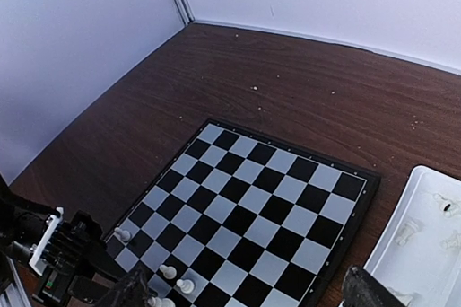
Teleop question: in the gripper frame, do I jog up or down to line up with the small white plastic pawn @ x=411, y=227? down
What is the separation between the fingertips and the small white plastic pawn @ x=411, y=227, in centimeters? 27.5
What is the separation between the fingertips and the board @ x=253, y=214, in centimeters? 26.1
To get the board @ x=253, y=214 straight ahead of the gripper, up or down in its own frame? down
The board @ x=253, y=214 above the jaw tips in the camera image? yes
